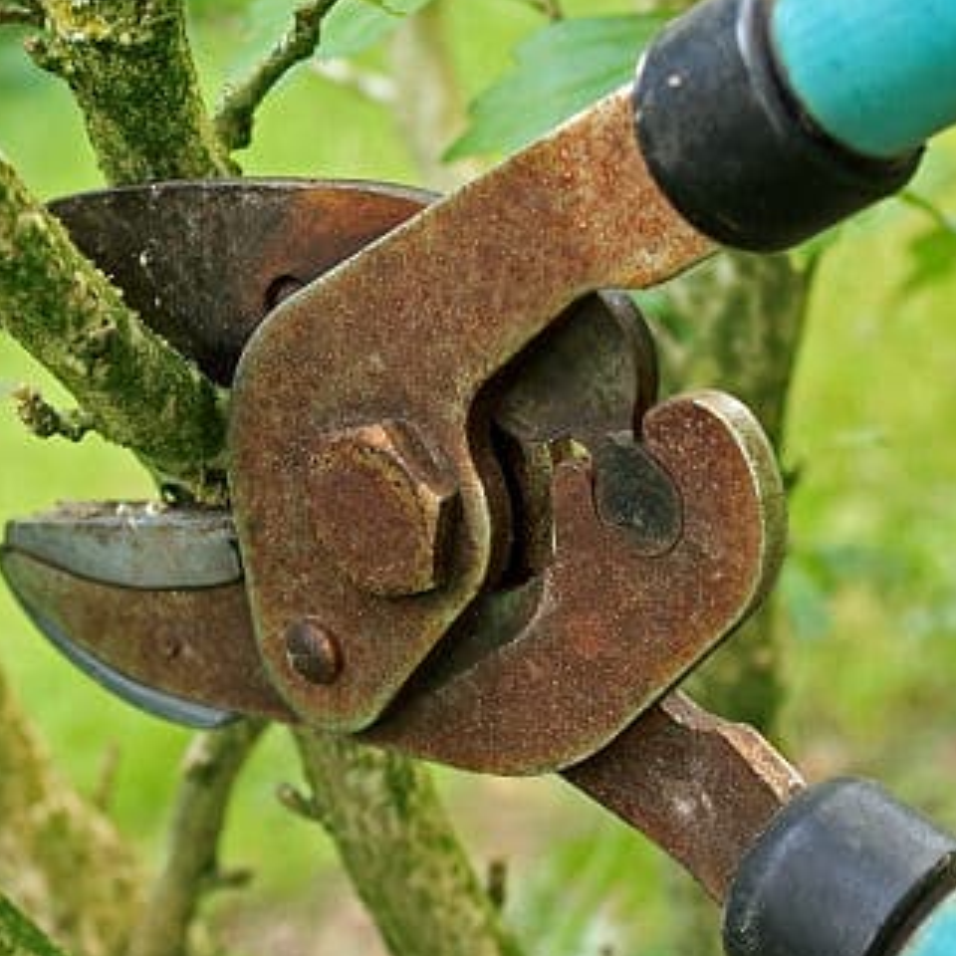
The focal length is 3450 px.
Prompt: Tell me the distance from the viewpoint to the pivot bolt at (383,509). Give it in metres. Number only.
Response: 0.556

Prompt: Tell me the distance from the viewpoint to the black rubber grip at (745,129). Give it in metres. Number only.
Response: 0.488

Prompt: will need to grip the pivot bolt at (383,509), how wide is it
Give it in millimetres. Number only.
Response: 24

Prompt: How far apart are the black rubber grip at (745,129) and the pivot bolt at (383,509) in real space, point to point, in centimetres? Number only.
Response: 10.0

